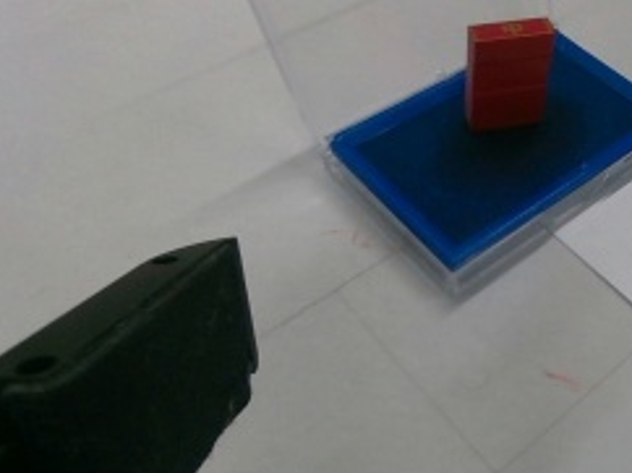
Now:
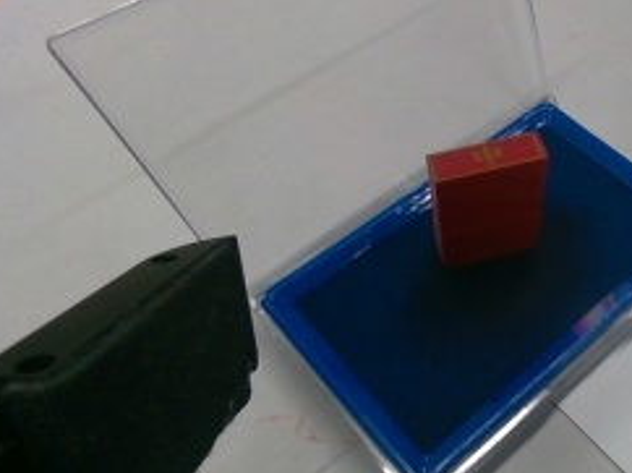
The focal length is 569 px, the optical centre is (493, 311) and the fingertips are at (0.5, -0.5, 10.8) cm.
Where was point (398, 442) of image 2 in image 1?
[435, 235]
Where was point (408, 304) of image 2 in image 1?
[444, 152]
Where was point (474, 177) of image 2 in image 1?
[502, 42]
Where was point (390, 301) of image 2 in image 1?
[430, 149]
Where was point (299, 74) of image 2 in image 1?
out of view
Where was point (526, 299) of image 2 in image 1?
[532, 154]
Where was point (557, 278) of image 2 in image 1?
[556, 142]
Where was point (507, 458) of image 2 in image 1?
[516, 264]
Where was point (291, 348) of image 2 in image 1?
[353, 178]
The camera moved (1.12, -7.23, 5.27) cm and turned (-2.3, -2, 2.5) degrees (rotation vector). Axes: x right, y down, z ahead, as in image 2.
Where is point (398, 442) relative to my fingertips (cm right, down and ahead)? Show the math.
Match in image 1: (435, 235)
Lens distortion: small
With the camera's turn undone = (435, 235) rotated by (2.3, 2, -2.5) degrees = (451, 214)
Shift in y = 214 - 442 = -228 px
Pixels from centre = 214 - 311 = -97 px
Depth = (focal length * move down - pixels from centre * move ahead) / shift = (569 * (-7.23) - (-97) * 5.27) / (-228) = (-4113.87 - (-511.19)) / (-228) = -3602.68 / (-228) = 15.8 cm
Right of the camera = (x - centre x) * depth / focal length = (398 - 493) * 15.8 / 569 = -2.6 cm
Down from the camera = (y - centre y) * depth / focal length = (442 - 311) * 15.8 / 569 = 3.6 cm
Offset = (right, down, depth) - fingertips = (-2.6, 3.6, 15.8) - (0.5, -0.5, 10.8) = (-3.1, 4.1, 5.0) cm
If I closed now, would that point be between the fingertips? no
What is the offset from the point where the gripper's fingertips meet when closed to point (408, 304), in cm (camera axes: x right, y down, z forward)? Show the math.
Match in image 1: (444, 152)
Lens distortion: small
With the camera's turn undone = (444, 152) rotated by (2.3, 2, -2.5) degrees = (456, 129)
Shift in y = 129 - 304 = -175 px
Pixels from centre = 129 - 311 = -182 px
Depth = (focal length * move down - pixels from centre * move ahead) / shift = (569 * (-7.23) - (-182) * 5.27) / (-175) = (-4113.87 - (-959.14)) / (-175) = -3154.73 / (-175) = 18.0 cm
Right of the camera = (x - centre x) * depth / focal length = (408 - 493) * 18.0 / 569 = -2.7 cm
Down from the camera = (y - centre y) * depth / focal length = (304 - 311) * 18.0 / 569 = -0.2 cm
Offset = (right, down, depth) - fingertips = (-2.7, -0.2, 18.0) - (0.5, -0.5, 10.8) = (-3.2, 0.3, 7.2) cm
If I closed now, would that point be between the fingertips? no
